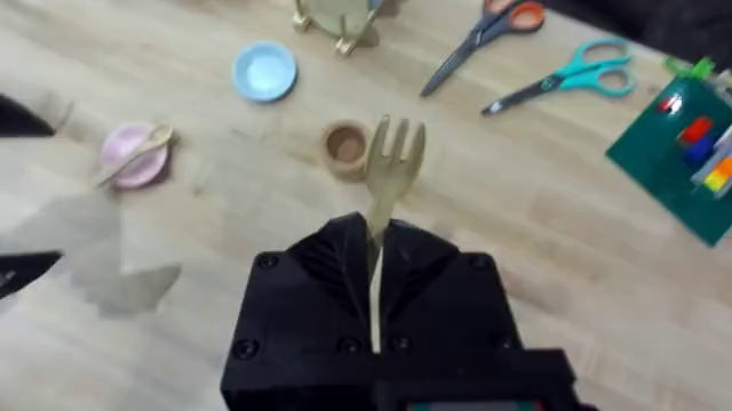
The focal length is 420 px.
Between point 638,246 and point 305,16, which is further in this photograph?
point 305,16

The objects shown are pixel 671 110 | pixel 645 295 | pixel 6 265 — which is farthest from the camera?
pixel 671 110

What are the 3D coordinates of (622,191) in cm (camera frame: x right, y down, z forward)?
(30.4, -1.0, 50.5)

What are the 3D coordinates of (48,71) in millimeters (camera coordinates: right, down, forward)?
(-419, -167, 542)

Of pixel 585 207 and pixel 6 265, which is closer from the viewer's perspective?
pixel 6 265

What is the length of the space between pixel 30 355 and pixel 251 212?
29.1cm

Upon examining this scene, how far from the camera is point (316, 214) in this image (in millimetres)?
502

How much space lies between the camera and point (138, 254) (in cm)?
49.4

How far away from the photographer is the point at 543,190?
50.6 cm

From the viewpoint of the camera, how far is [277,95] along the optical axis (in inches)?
20.41

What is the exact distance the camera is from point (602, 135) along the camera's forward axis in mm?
518

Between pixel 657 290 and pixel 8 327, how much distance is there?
746 millimetres

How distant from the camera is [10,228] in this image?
1.645ft

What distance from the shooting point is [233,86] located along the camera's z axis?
536 millimetres

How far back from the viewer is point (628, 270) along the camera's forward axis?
48.7cm

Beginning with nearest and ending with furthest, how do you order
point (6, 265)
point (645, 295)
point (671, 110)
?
point (6, 265) → point (645, 295) → point (671, 110)

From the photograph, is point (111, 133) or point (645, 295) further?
point (111, 133)

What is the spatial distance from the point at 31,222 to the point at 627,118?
741 mm

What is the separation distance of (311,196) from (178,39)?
0.279 m

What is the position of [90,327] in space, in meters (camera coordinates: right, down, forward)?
(-0.321, 0.147, 0.477)

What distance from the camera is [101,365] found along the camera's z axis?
0.469 metres

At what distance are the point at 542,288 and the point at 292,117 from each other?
365mm

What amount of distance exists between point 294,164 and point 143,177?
7.10 inches
